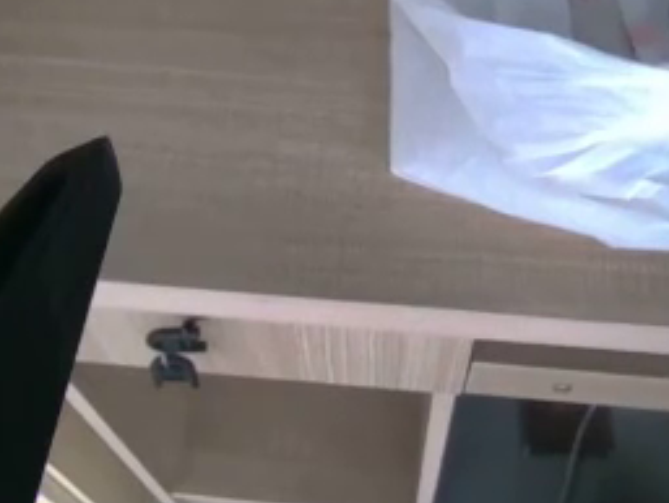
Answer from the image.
I'd like the distance from the camera to pixel 199,486.
92.4 centimetres

Depth check: is pixel 84,196 in front of pixel 29,19 from the camera's point of view?
yes

Who is nearer to the camera, pixel 269,441 or pixel 404,308?
pixel 404,308

What's the distance to pixel 639,452 from the camera position?
103.6 centimetres

